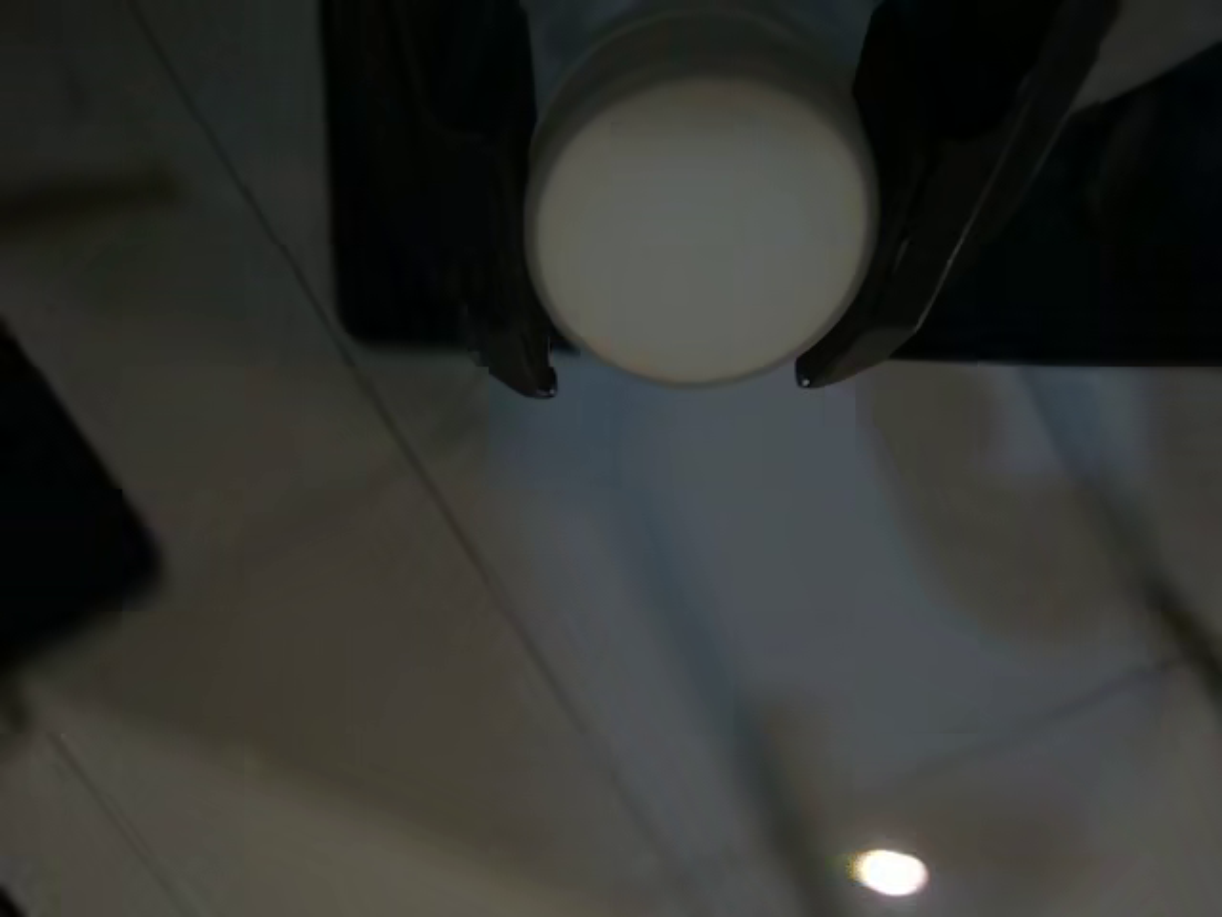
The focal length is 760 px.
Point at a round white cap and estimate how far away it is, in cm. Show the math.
Pixel: (701, 237)
Edges: (527, 193), (875, 193)
Size in the image = 875 − 527 = 348 px
Real size ≈ 3.2 cm
Distance = focal length × real size / size in the image = 760 × 3.2 / 348 = 7.0 cm
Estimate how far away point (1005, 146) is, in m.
0.07
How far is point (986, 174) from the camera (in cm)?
6.9
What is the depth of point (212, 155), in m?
0.83
